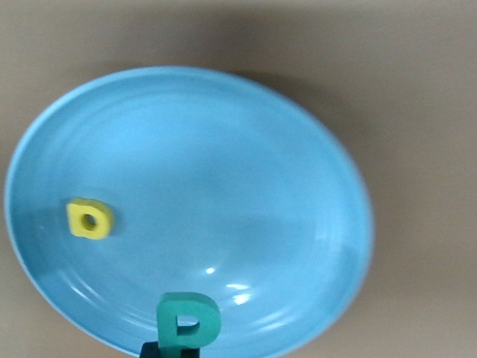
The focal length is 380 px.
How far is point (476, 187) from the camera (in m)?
0.190
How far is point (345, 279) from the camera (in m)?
0.208
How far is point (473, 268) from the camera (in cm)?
21.7
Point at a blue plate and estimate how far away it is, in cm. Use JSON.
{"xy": [236, 198], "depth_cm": 20.5}
